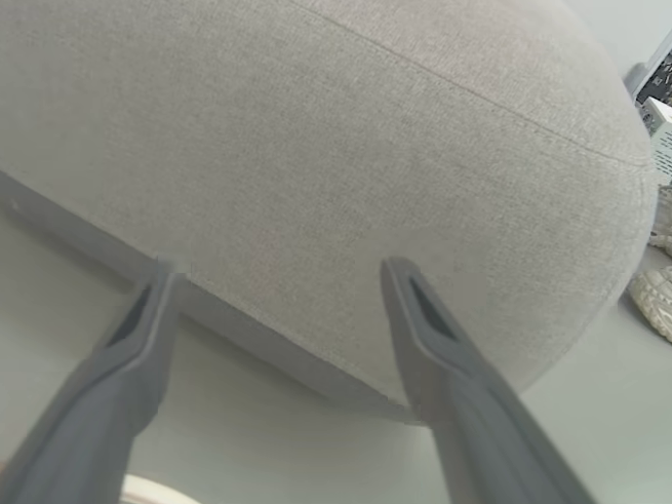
Compute the depth of point (104, 15) in camera coordinates. Give it in mm. Reply in plain English.
It's 308 mm away.

Let me know the depth of point (354, 33). Give it in mm. Reply in plain English.
Its depth is about 296 mm.

what is distance of point (582, 128) to the camera
Give it in mm. Reply in plain English.
Roughly 303 mm.

200 mm: is point (157, 130) farther than that from the camera?
yes

